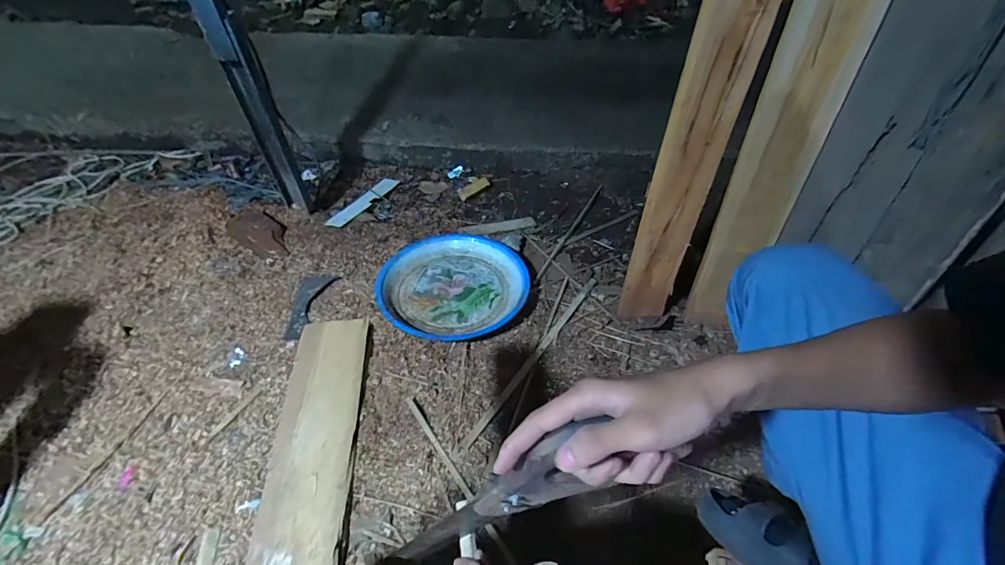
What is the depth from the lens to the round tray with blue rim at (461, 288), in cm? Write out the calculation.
Edges: (374, 288), (531, 287)
True size across the view ≈ 41.8 cm
Size in pixels = √((531 - 374)² + (288 - 287)²) = 157 px
Focal length ≈ 430 px
Distance from the camera = focal length × true size / size in pixels = 430 × 41.8 / 157 = 114.5 cm
